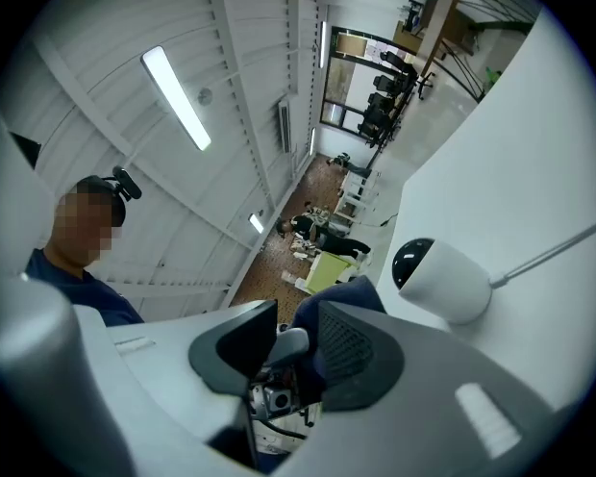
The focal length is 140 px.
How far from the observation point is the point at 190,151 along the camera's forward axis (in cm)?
148.3

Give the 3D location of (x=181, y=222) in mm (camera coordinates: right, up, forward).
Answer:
(-1808, 228, 1893)

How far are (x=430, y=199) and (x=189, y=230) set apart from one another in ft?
9.350

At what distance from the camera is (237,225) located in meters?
3.599

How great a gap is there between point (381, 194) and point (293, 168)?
9.454 feet

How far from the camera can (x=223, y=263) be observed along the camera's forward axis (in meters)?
3.658

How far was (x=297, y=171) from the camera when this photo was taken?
4.722 metres

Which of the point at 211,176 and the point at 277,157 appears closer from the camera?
the point at 211,176

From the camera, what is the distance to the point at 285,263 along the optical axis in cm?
465.3

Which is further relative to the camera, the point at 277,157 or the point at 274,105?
the point at 277,157

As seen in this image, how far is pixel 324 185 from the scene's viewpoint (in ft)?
15.253

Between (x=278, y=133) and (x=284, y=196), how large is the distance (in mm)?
2086

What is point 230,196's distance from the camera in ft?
9.153

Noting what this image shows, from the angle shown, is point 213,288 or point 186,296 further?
point 213,288

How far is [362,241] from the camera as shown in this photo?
9.336 feet

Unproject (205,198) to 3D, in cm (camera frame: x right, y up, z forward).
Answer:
(-157.5, 66.4, 217.2)

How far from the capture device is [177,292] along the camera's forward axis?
214.7 centimetres

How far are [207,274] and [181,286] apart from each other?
2.497 ft

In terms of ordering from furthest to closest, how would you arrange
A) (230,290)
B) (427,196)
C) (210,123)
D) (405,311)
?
1. (230,290)
2. (210,123)
3. (427,196)
4. (405,311)

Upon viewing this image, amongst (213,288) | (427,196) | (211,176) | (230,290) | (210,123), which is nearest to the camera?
(427,196)

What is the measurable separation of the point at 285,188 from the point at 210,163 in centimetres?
323.5

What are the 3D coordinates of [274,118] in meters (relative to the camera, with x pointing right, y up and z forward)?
(-0.537, 2.704, 2.686)

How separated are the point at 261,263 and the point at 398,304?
4718 millimetres
